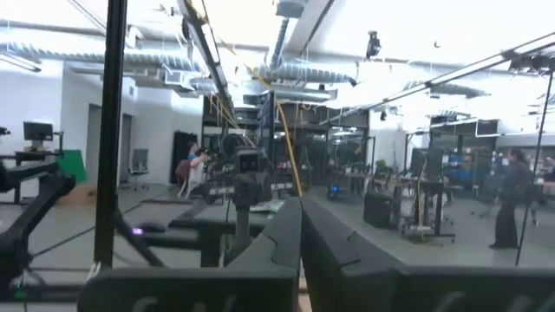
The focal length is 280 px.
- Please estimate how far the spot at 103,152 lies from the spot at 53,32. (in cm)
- Roughly 552 cm in a straight line.
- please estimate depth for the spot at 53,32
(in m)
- Its depth is about 4.66 m.
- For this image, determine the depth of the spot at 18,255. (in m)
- Depth: 0.73 m.
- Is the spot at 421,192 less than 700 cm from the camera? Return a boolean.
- true
